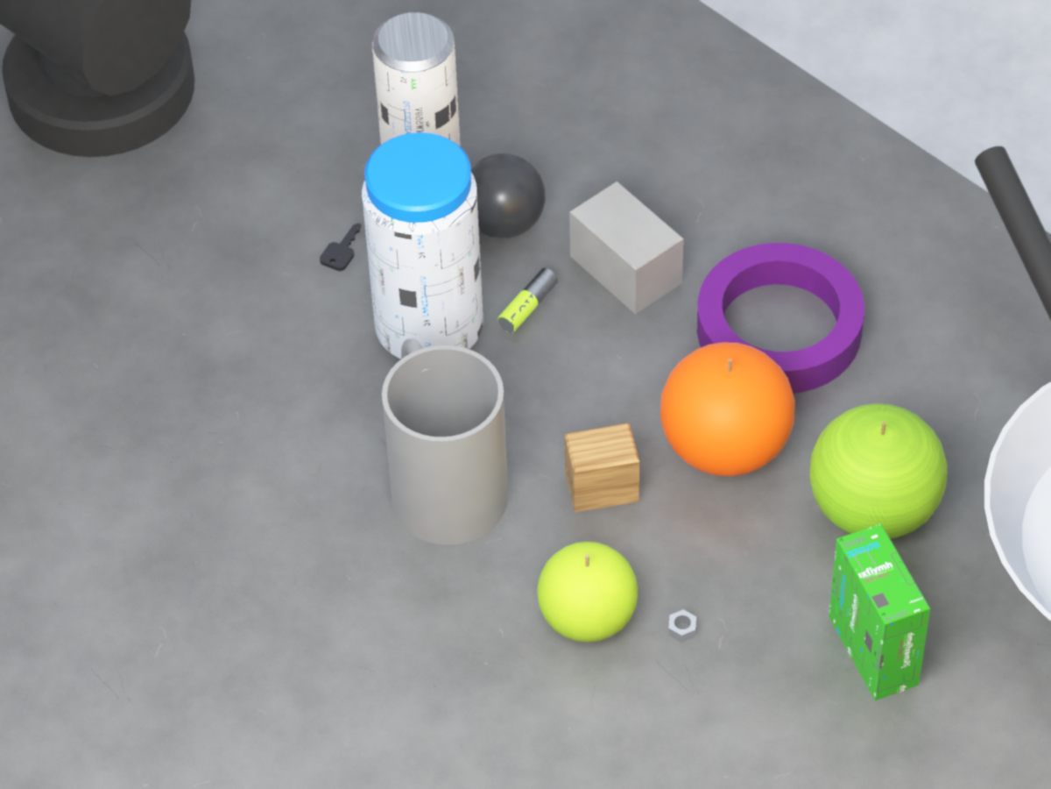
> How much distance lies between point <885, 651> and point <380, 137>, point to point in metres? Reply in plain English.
My estimate is 0.52 m.
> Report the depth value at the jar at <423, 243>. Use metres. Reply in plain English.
Roughly 1.84 m.
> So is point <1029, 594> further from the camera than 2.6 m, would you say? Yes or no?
no
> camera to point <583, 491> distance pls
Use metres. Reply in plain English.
It's 1.85 m away.
